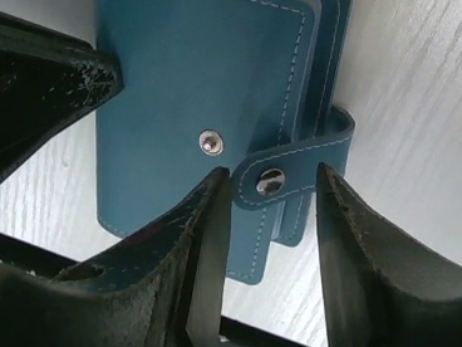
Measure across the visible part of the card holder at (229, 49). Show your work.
Actual size: about 8.7 cm
Opposite edges: (96, 116), (345, 112)
Size in the image = sqrt((345 - 96)^2 + (116 - 112)^2) = 249 px
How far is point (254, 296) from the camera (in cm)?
21.9
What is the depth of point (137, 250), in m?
0.084
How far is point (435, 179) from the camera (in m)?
0.181
